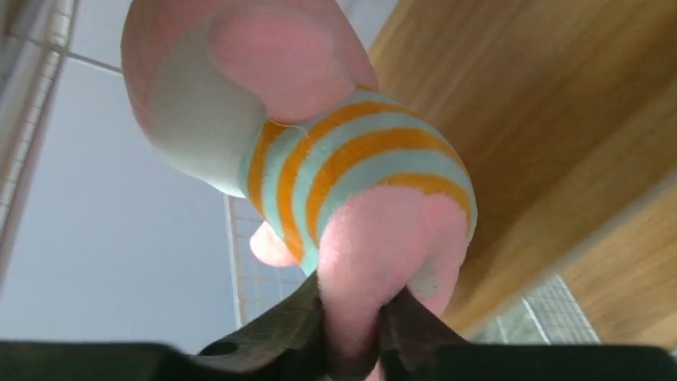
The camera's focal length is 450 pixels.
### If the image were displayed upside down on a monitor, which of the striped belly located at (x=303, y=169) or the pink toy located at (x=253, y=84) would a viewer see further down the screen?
the pink toy

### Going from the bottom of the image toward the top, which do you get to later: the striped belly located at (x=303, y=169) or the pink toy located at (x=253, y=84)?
the pink toy

